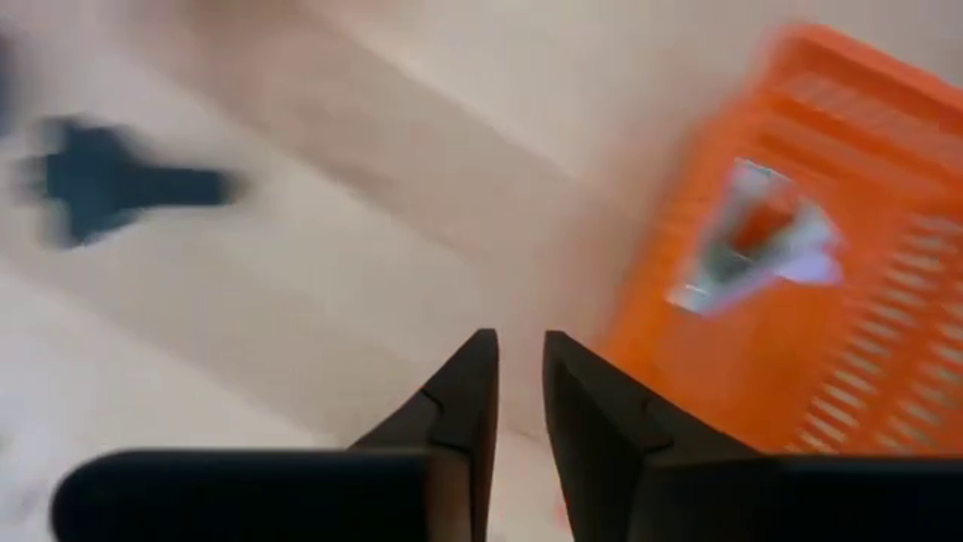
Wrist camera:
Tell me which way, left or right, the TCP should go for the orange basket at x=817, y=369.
right
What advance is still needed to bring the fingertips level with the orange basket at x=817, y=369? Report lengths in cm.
7.2
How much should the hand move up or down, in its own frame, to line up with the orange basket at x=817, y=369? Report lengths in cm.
4.9 down
